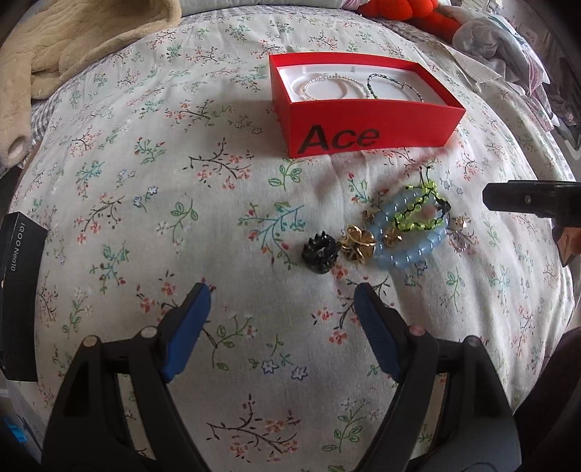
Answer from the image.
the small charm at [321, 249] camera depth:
13.6cm
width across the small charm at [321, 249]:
2.2cm
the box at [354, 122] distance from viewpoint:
14.9cm
